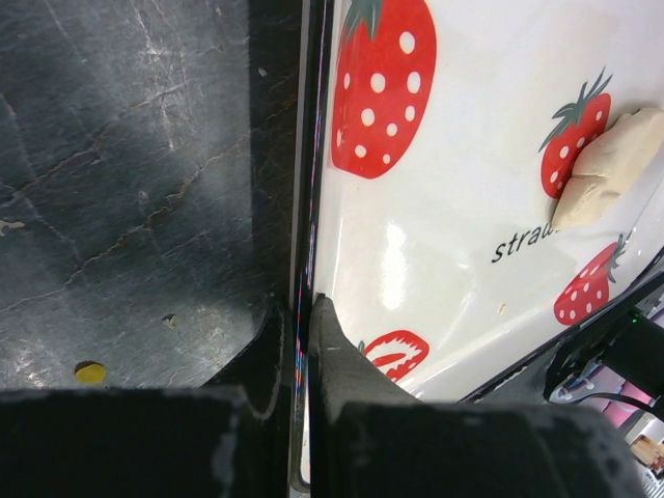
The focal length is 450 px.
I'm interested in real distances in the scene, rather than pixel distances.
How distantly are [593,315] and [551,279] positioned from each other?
14.9 centimetres

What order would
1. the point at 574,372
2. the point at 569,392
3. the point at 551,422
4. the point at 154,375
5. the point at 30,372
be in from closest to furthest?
the point at 551,422 < the point at 30,372 < the point at 154,375 < the point at 574,372 < the point at 569,392

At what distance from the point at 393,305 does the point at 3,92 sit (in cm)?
15.1

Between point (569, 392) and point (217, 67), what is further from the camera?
point (569, 392)

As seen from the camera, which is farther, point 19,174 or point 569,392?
point 569,392

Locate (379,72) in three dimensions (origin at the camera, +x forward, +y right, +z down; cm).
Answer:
(12.1, 1.2, -4.7)

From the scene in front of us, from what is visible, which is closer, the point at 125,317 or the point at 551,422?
the point at 551,422

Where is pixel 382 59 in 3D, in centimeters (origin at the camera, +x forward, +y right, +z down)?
(11.9, 1.3, -5.0)

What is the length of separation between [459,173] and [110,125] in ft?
0.399

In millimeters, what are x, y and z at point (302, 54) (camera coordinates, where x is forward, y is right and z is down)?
(107, -7, -47)

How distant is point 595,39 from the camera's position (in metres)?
0.175

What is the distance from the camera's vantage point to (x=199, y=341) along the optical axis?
5.44 inches

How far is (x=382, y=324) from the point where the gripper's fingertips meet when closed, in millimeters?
56

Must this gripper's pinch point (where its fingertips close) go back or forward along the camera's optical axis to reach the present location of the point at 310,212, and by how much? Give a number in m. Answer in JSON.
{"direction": "back", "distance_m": 0.018}

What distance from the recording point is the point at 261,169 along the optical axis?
11.8 cm

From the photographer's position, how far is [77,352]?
11.3cm

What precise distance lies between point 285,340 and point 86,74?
68 millimetres

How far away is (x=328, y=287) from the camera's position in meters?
0.158

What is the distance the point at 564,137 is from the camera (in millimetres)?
202

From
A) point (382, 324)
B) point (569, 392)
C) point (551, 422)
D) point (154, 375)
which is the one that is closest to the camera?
point (551, 422)

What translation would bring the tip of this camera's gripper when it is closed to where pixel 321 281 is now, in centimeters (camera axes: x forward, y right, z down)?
(0.3, 0.6, -0.8)

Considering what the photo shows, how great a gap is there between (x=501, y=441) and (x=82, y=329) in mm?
109

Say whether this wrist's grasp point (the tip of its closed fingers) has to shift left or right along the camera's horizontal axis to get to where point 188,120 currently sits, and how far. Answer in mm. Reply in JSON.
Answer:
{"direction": "left", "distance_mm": 22}

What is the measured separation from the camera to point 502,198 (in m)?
0.199

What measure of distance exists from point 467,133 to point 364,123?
50 millimetres

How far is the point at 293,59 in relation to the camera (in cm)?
10.6

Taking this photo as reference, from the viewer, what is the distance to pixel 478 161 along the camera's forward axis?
17.2 cm
